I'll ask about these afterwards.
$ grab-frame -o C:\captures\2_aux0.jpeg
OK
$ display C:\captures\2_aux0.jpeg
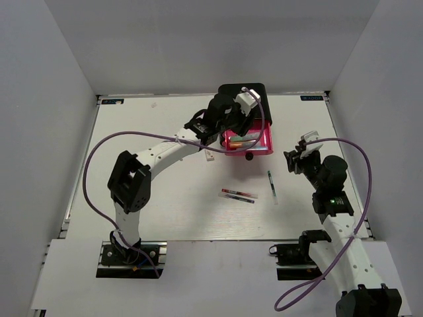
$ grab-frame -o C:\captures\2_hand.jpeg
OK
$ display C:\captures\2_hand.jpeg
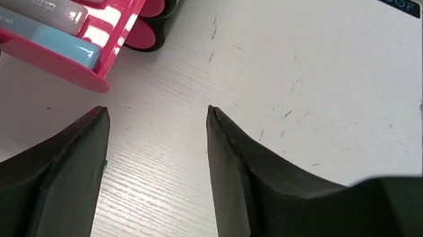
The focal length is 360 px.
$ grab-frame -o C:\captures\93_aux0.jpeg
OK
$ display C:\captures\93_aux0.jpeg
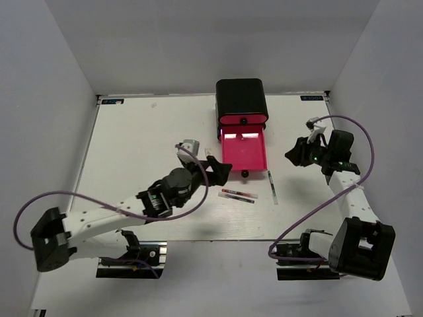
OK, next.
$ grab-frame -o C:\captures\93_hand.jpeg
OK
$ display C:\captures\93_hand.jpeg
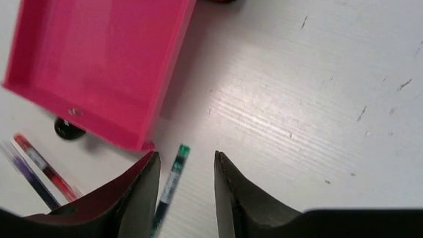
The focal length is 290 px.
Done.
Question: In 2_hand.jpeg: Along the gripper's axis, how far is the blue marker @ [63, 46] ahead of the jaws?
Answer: Along the tool axis, the blue marker @ [63, 46] sits beyond the tool tip by 8.2 cm.

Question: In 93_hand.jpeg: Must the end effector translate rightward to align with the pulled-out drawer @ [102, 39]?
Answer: nope

